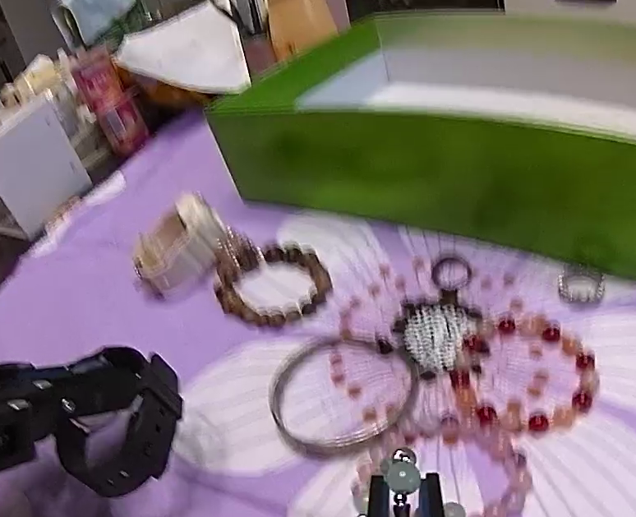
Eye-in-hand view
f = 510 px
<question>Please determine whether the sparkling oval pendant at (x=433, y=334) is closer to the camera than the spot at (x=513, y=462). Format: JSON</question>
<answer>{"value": false}</answer>
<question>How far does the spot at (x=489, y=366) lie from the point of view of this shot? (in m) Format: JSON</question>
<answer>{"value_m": 0.192}</answer>
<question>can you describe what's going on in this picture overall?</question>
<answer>several pieces of jewelry, including beaded bracelets, a metal bangle and a sparkly pendant, are spread out on a purple surface with a pale floral pattern. a green open box with a white inside sits behind them, and a black strap-like item is off to the left. the background is cluttered and blurry, and gripper jaws poke in at the bottom.</answer>
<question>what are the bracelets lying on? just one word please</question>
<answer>cloth</answer>
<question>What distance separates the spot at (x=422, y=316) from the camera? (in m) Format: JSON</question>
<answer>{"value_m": 0.225}</answer>
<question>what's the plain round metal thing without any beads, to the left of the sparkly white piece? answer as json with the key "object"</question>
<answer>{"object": "bangle"}</answer>
